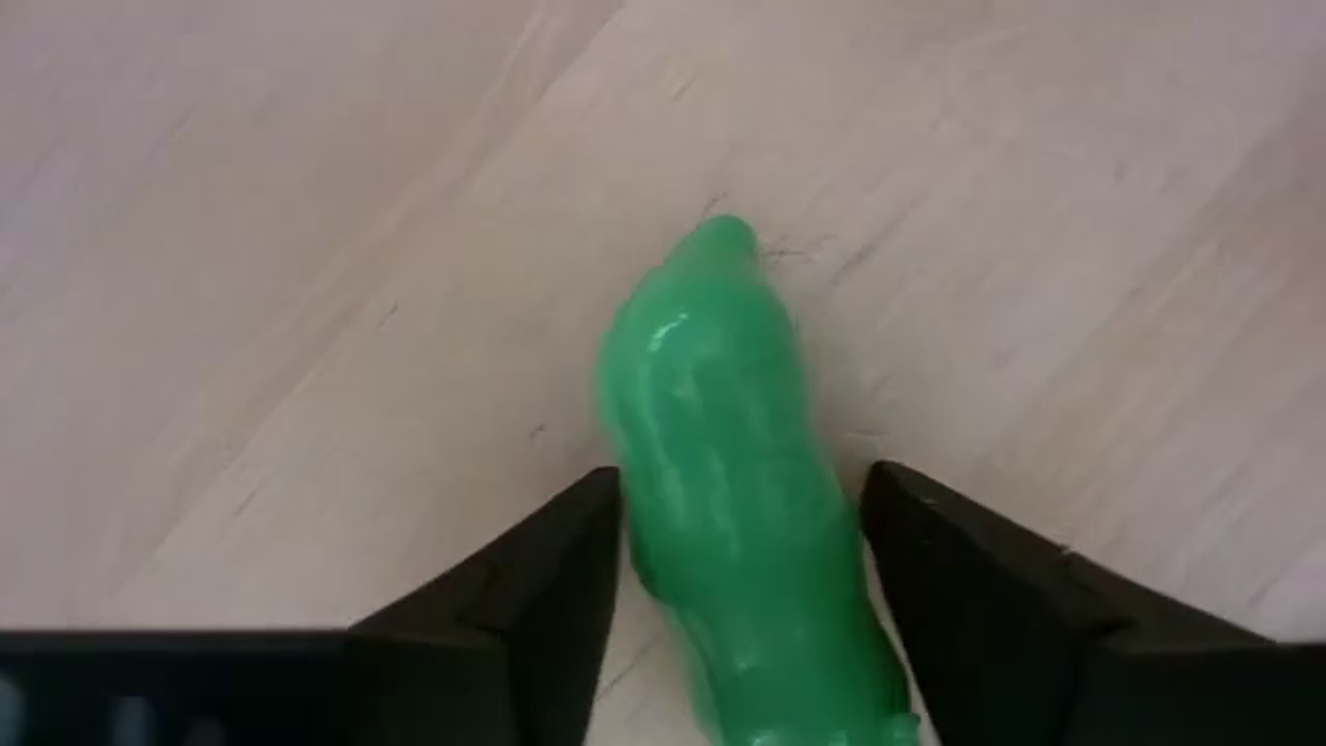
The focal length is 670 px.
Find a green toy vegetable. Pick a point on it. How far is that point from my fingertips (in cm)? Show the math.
Where the fingertips would meet: at (731, 497), depth ≈ 11.0 cm
Green toy vegetable: at (738, 517), depth ≈ 8.9 cm
Forward = object depth − fingertip depth = 8.9 − 11.0 = -2.1 cm
Right of the fingertips ≈ -0.1 cm
Down from the fingertips ≈ -0.1 cm
Distance = √(forward² + right² + down²) = √((-2.1)² + (-0.1)² + (-0.1)²) = 2.1 cm
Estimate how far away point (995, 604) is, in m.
0.067
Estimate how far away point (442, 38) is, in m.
0.104
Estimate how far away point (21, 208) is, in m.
0.108
